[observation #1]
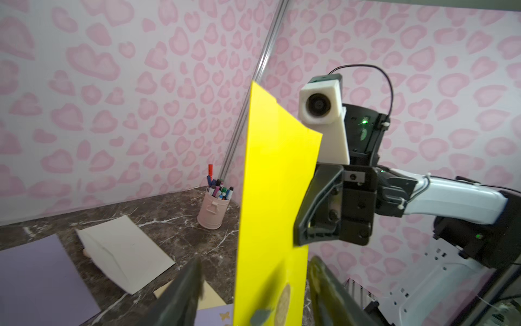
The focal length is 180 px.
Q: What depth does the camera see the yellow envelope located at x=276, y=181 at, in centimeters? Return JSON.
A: {"estimate_cm": 9.3}
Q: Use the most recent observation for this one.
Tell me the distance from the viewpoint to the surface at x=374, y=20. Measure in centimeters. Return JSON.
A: {"estimate_cm": 67.6}
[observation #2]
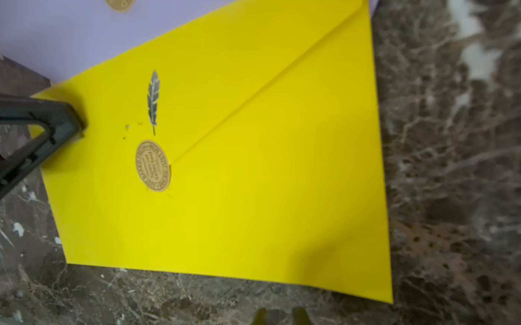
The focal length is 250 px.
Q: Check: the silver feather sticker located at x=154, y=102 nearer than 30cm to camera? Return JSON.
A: {"estimate": true}
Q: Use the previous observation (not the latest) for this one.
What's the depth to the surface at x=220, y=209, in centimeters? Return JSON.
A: {"estimate_cm": 63.3}
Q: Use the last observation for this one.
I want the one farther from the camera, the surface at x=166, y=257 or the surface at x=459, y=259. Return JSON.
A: {"estimate": "surface at x=166, y=257"}
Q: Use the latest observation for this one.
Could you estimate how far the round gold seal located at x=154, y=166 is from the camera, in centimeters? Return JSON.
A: {"estimate_cm": 13.5}
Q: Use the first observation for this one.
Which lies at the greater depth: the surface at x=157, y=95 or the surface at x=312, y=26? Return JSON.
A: {"estimate": "surface at x=312, y=26"}
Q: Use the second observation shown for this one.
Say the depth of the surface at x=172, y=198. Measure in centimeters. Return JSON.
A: {"estimate_cm": 13.3}
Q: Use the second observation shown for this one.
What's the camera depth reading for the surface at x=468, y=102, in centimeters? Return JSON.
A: {"estimate_cm": 7.4}
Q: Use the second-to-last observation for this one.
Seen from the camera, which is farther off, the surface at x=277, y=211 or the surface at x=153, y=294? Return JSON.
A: {"estimate": "surface at x=153, y=294"}
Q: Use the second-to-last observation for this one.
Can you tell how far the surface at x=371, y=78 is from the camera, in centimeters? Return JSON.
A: {"estimate_cm": 68.6}
